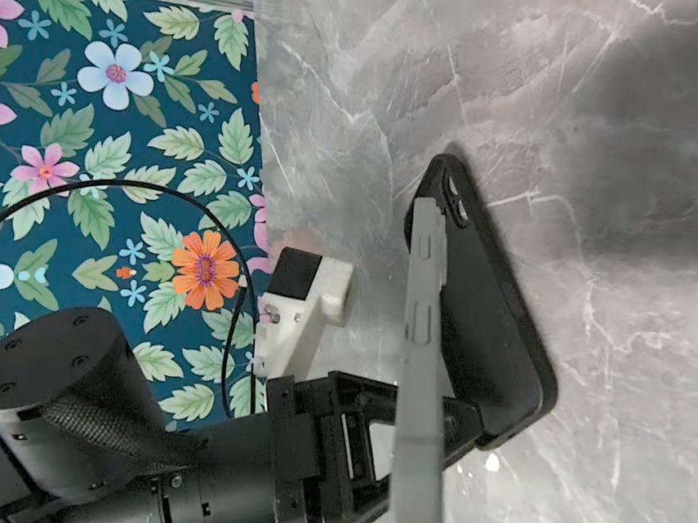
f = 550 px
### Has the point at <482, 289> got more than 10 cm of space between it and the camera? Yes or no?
yes

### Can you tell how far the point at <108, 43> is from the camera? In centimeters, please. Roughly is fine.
79 cm

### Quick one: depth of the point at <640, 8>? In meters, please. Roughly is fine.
0.20 m

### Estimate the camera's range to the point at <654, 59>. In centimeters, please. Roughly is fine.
19 cm

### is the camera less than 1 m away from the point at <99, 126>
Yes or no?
yes

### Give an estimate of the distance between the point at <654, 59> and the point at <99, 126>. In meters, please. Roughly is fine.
0.74 m

